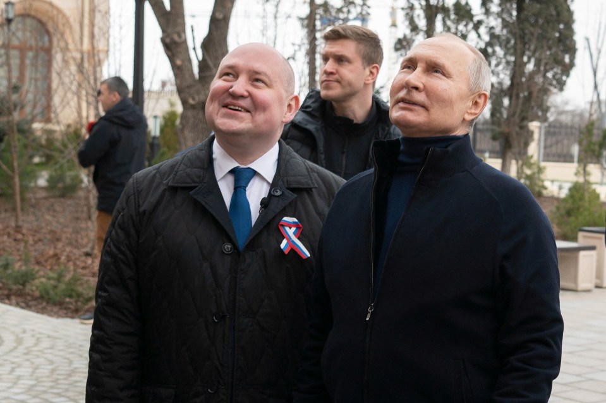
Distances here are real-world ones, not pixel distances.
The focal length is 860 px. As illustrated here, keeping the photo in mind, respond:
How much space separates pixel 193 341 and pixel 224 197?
521 millimetres

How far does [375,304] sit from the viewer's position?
2482 millimetres

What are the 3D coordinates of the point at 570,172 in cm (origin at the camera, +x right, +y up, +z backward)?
(1058, 116, -3403)

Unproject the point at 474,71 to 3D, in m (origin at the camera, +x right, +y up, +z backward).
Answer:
(0.53, 0.40, -2.64)

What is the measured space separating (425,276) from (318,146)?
2.21 m

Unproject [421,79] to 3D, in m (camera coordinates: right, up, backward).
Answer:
(0.36, 0.37, -2.60)

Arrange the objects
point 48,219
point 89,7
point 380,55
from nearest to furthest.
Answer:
point 380,55 → point 89,7 → point 48,219

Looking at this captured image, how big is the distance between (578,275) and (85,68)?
7912mm

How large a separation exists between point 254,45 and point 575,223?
1413 centimetres

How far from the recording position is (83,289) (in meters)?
10.1

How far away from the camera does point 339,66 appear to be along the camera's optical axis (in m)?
4.68

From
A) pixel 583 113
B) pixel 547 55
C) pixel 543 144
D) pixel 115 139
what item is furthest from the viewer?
pixel 583 113

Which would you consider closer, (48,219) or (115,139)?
(115,139)

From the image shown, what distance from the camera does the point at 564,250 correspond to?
39.2 feet

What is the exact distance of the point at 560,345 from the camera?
2.36 meters

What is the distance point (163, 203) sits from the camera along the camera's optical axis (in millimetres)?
2992

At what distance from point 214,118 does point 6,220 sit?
1519cm

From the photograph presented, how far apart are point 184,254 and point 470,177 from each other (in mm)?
1005

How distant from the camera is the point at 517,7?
24.9m

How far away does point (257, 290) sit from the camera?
2904mm

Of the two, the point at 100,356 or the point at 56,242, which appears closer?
the point at 100,356

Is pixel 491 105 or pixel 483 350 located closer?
pixel 483 350

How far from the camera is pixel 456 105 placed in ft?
8.50
